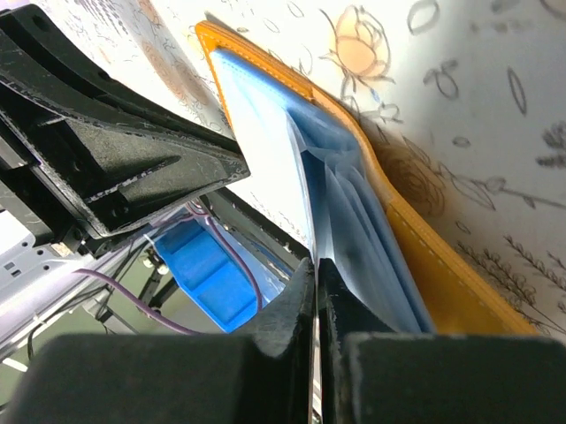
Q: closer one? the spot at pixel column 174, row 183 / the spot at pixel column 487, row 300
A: The spot at pixel column 487, row 300
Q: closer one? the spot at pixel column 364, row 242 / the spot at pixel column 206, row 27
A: The spot at pixel column 364, row 242
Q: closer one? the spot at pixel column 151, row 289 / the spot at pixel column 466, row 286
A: The spot at pixel column 466, row 286
